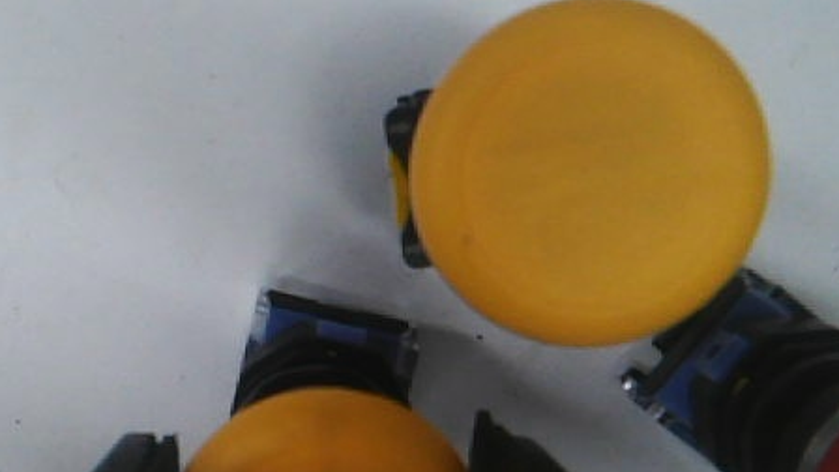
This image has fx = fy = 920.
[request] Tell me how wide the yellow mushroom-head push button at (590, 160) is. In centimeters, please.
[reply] around 3.8cm
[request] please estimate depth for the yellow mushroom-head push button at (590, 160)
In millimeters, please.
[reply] around 99mm
